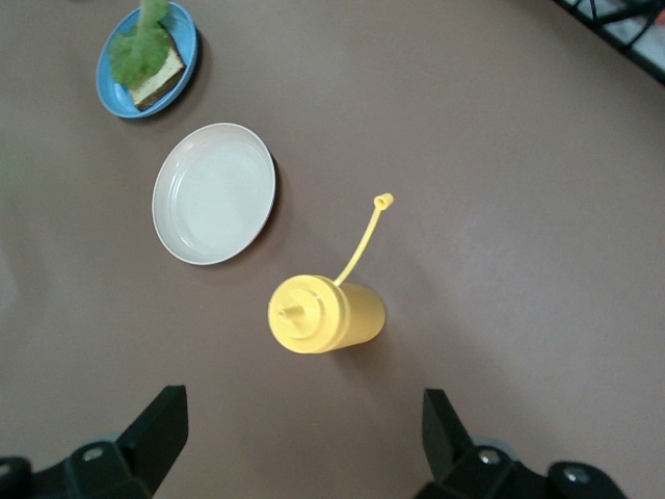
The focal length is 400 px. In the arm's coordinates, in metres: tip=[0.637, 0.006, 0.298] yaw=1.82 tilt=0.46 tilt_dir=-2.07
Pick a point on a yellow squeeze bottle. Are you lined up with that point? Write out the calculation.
Yellow squeeze bottle: at (319, 314)
Going straight down, the gripper lands at: (416, 354)
Offset right in the picture ≈ -0.045 m
Offset up in the picture ≈ 0.039 m
Picture right, in the arm's axes = (cos(yaw), sin(yaw)) = (cos(1.82), sin(1.82)) = (-0.247, 0.969)
Picture up, in the arm's axes = (-sin(yaw), cos(yaw)) = (-0.969, -0.247)
Move = offset right · picture right + offset up · picture up = -0.045 · (-0.247, 0.969) + 0.039 · (-0.969, -0.247) = (-0.027, -0.053) m
New position = tip + move = (0.637, 0.006) + (-0.027, -0.053) = (0.610, -0.047) m
Distance to move = √((-0.027)² + (-0.053)²) = 0.059 m
Lined up (within 0.02 m)? 0.059 ≥ 0.02, so no
